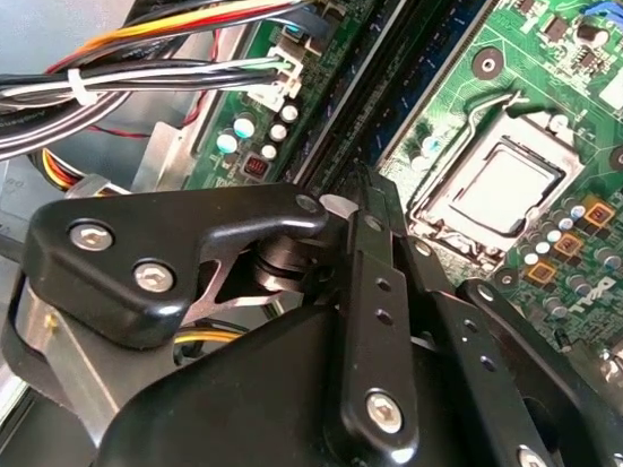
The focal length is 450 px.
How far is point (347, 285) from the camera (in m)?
0.094
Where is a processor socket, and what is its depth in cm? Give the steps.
Position in the image: (503, 176)
Endpoints: (441, 243), (551, 120)
Span in the image = sqrt((551 - 441)^2 + (243 - 120)^2) = 165 px
Actual span ≈ 6.8 cm
Distance = focal length * actual span / span in the image = 450 * 6.8 / 165 = 18.5 cm
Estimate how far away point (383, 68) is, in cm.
16.1
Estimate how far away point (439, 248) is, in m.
0.207
